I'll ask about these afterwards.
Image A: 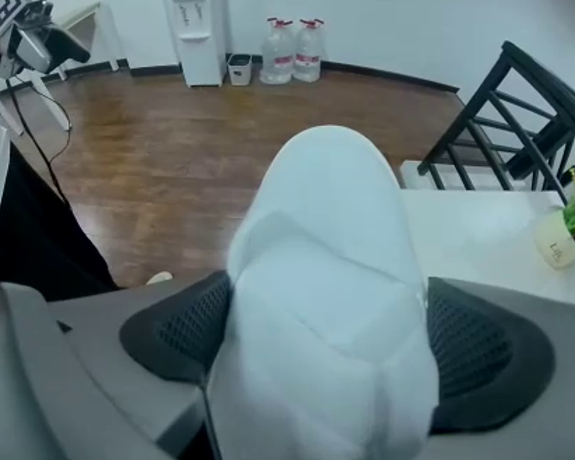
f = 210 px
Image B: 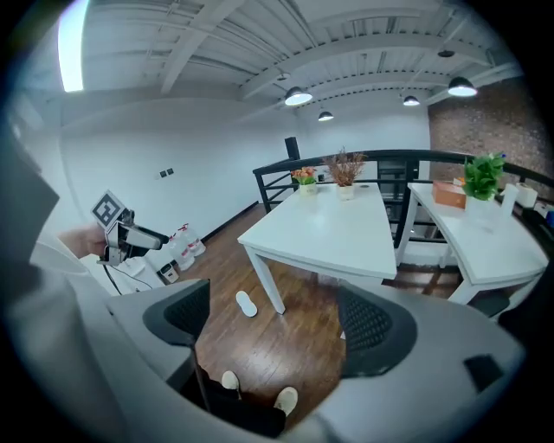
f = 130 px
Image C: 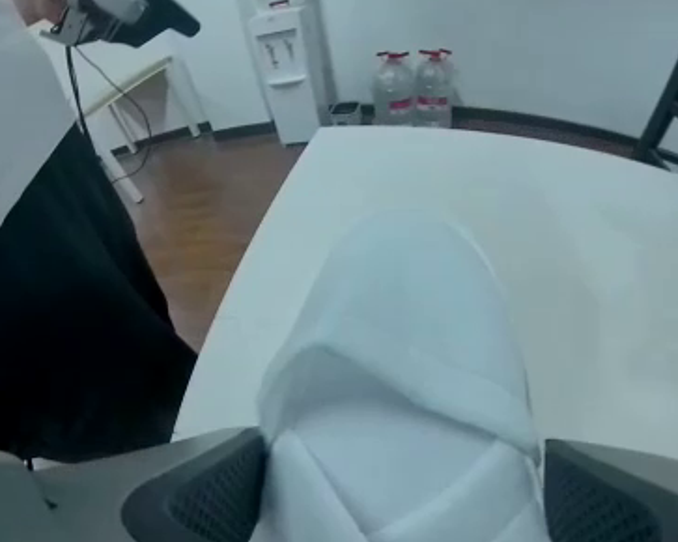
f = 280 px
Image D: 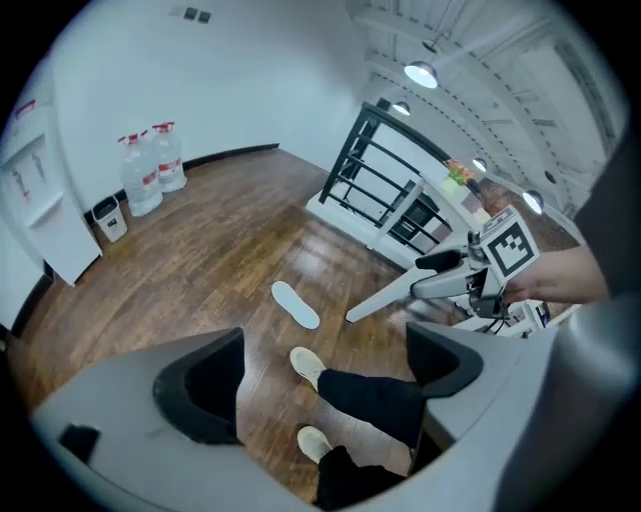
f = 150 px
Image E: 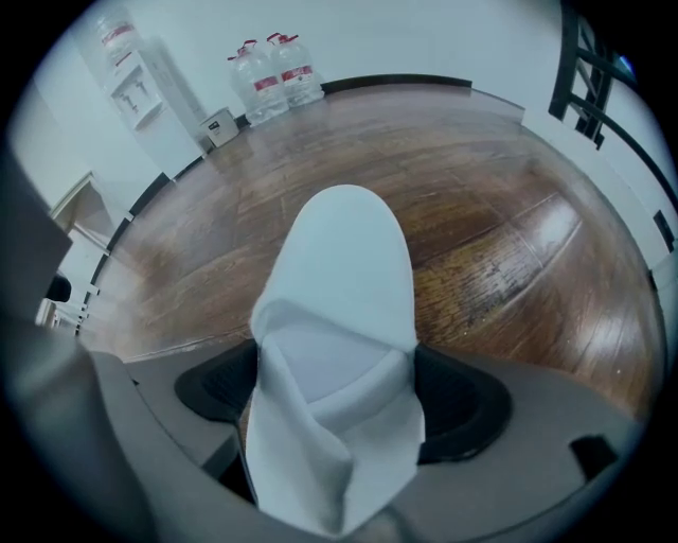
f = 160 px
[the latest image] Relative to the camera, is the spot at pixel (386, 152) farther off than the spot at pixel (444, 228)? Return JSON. {"answer": true}
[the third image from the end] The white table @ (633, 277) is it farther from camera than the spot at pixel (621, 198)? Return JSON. {"answer": false}
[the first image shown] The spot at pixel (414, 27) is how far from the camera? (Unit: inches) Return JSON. {"answer_in": 46}
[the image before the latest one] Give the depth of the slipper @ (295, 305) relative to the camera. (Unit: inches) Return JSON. {"answer_in": 32}
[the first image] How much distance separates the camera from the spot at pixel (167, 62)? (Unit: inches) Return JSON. {"answer_in": 59}
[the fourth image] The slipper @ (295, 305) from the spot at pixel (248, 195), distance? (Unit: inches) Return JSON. {"answer_in": 43}
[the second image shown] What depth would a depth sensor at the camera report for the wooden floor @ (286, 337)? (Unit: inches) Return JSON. {"answer_in": 31}
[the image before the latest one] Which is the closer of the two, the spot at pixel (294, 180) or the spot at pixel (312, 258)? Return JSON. {"answer": "spot at pixel (312, 258)"}
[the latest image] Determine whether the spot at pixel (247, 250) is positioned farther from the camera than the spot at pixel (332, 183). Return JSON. {"answer": false}
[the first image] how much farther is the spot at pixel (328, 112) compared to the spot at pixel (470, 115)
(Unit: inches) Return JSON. {"answer_in": 32}
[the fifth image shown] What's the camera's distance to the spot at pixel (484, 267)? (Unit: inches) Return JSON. {"answer_in": 4}
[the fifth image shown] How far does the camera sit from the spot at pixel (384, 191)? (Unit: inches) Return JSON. {"answer_in": 7}
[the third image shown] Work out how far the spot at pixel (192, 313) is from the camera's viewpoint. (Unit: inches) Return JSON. {"answer_in": 51}
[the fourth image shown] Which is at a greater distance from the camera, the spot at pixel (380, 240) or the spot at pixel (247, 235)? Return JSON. {"answer": "spot at pixel (380, 240)"}
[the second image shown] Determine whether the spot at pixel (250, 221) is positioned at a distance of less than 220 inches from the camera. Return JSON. {"answer": true}
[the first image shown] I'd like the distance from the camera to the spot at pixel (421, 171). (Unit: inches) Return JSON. {"answer_in": 47}
